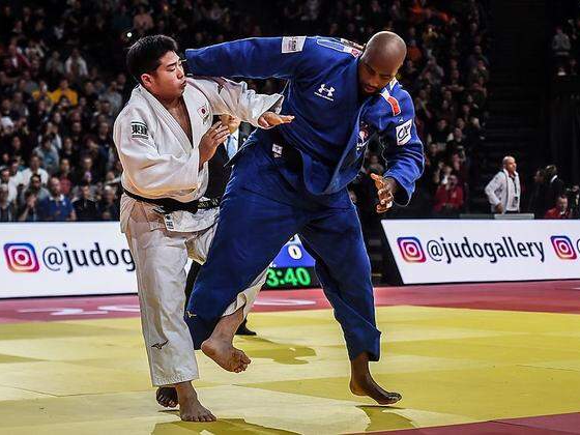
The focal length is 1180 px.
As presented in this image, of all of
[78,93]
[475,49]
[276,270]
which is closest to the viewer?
[276,270]

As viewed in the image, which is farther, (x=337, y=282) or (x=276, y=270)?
(x=276, y=270)

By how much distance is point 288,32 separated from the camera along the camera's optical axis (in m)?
26.8

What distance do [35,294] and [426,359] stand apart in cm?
757

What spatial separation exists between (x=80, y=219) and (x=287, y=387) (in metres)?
10.9

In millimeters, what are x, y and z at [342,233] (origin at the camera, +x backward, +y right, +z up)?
(-6073, 269, -82)

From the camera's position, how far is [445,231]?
17180 millimetres

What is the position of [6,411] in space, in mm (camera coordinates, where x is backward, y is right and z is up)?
(-6005, -1437, -985)

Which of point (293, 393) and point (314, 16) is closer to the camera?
point (293, 393)

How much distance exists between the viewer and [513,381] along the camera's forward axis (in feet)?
23.2

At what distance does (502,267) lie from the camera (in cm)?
1744

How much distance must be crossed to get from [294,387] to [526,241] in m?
11.4

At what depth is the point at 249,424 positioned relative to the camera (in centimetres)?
559

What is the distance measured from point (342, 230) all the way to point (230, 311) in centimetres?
72

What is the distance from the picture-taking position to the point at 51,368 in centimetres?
796

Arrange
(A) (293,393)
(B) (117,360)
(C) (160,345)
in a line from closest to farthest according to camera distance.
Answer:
(C) (160,345) < (A) (293,393) < (B) (117,360)

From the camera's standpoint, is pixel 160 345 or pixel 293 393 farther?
pixel 293 393

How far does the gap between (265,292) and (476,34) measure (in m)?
12.6

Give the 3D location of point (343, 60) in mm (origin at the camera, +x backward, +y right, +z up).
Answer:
(-5948, 268, 789)

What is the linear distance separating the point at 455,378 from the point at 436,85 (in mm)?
18112

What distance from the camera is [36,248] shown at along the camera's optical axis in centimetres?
1484

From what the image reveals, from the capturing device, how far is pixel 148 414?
233 inches

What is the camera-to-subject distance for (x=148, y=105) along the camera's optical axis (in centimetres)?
569
